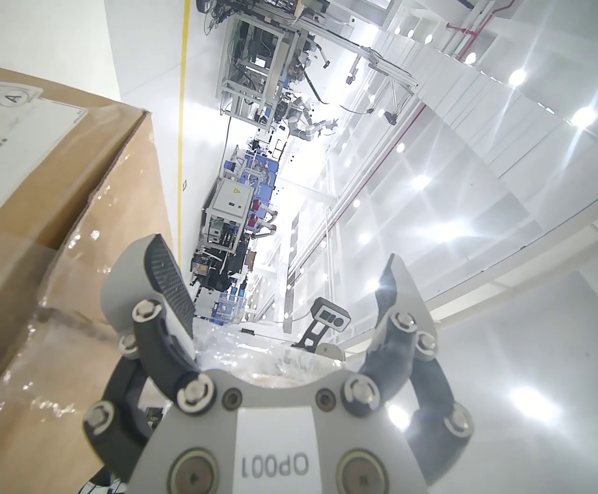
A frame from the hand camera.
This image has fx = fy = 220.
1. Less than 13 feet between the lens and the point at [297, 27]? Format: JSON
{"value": true}
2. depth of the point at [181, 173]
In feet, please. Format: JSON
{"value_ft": 8.9}
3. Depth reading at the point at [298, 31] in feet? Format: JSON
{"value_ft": 9.0}
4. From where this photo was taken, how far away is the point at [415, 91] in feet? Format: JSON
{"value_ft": 9.7}
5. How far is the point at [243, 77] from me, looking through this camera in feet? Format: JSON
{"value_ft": 11.4}
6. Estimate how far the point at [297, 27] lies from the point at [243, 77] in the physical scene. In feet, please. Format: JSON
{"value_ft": 3.6}
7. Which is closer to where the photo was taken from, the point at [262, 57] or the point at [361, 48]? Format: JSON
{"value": "point at [361, 48]"}
